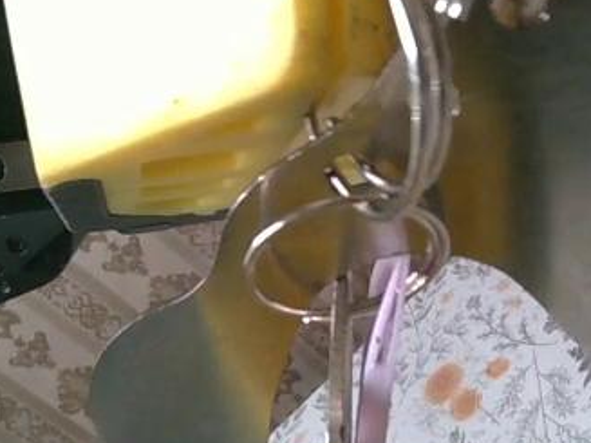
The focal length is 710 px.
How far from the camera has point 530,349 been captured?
0.542m

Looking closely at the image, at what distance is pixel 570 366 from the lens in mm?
501

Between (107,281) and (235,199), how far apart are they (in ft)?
2.228

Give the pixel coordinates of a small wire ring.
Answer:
(275,226)

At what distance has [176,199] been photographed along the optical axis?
3.29 inches

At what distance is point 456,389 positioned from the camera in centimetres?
57.5

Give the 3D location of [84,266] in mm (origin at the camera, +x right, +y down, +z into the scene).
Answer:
(-213, 46, 728)

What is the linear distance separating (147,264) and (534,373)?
40.3 cm

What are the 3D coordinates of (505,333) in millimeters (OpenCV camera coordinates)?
(175, 94, 578)

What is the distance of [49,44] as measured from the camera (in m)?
0.066

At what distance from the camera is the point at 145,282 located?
743mm

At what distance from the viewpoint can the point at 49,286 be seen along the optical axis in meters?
0.729

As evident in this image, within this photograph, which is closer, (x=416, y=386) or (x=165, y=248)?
(x=416, y=386)

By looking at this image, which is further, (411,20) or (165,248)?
(165,248)

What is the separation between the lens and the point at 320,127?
64mm

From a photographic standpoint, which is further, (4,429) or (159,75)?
(4,429)

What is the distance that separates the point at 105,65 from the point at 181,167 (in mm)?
14

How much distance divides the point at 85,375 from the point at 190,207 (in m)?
0.726
